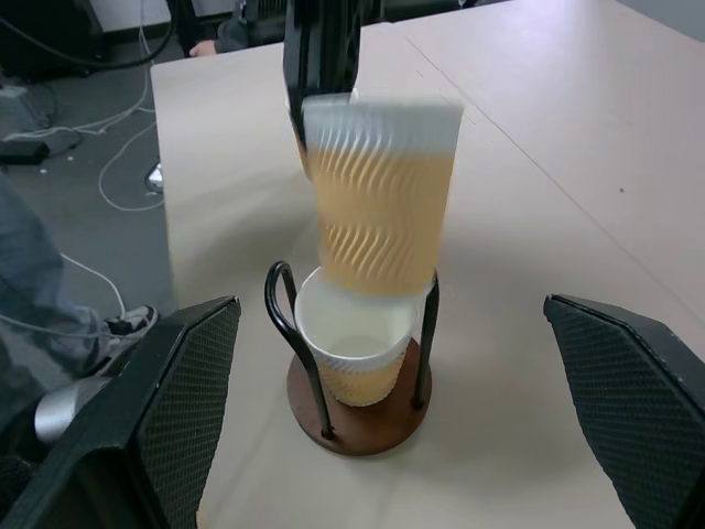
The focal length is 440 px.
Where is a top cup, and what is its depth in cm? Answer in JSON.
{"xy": [380, 154], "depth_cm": 16.0}
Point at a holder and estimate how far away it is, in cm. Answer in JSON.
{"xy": [368, 430], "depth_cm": 28.8}
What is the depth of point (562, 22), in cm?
71.7
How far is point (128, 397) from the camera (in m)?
0.062
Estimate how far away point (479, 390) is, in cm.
31.0
